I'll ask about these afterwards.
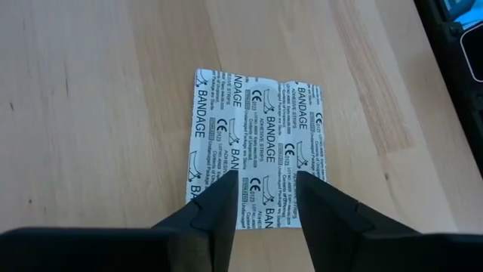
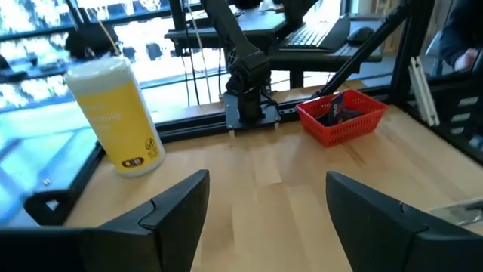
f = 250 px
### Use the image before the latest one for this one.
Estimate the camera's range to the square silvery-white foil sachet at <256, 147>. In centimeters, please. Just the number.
14.5

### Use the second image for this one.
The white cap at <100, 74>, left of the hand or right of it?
left

